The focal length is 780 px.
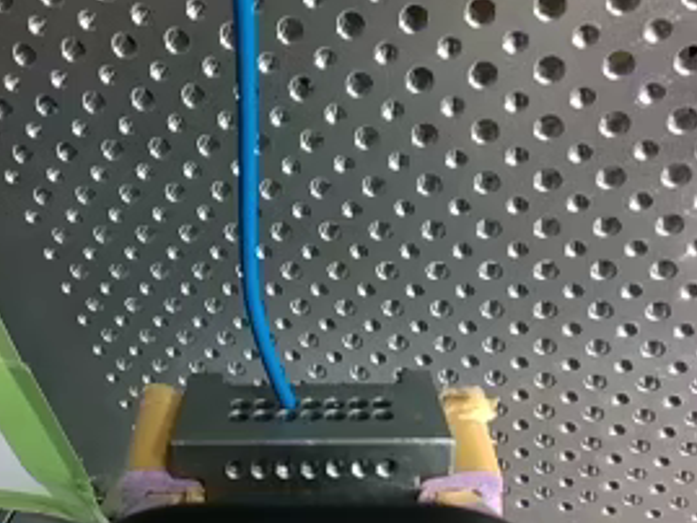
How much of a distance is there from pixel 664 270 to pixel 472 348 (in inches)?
3.14

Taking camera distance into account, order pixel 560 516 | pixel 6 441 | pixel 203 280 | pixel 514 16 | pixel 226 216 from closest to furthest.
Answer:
1. pixel 514 16
2. pixel 226 216
3. pixel 203 280
4. pixel 560 516
5. pixel 6 441

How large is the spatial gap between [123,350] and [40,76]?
14.2 centimetres

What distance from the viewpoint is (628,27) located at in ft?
0.778

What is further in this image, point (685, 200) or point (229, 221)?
point (229, 221)

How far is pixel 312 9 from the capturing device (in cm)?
24.9

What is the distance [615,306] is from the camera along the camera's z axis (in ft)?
0.989

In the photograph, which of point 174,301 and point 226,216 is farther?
point 174,301

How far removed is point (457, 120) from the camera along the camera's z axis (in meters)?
0.264

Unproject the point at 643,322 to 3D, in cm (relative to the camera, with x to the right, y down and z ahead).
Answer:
(11.2, 2.3, 30.4)

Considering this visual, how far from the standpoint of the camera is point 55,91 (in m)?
0.285

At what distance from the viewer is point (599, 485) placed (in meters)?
0.370

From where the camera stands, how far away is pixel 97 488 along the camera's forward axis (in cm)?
45.8

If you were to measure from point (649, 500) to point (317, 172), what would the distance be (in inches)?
8.90

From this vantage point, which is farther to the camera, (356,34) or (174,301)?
(174,301)

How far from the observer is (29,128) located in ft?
0.983

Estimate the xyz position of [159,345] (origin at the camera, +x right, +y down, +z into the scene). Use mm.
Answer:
(-90, 40, 364)

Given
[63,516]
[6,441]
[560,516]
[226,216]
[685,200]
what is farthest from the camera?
[63,516]

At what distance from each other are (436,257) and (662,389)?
11.0 centimetres

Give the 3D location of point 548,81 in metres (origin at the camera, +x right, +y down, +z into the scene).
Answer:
(0.062, -0.056, 0.252)

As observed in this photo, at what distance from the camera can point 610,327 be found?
1.012ft

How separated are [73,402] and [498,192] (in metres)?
0.256

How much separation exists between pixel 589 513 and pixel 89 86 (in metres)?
0.301
